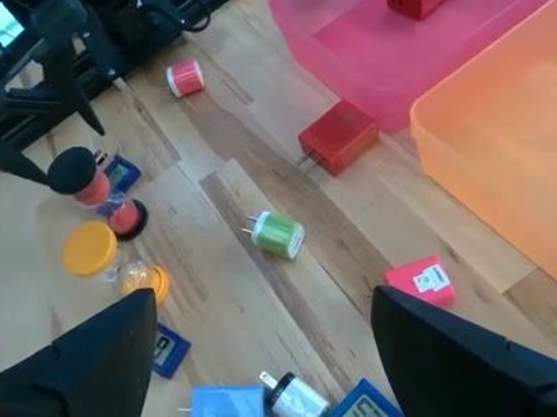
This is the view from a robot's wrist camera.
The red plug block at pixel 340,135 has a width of 6 centimeters.
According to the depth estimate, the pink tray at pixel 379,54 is 44 centimeters from the camera.
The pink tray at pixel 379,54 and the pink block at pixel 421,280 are 26 centimeters apart.
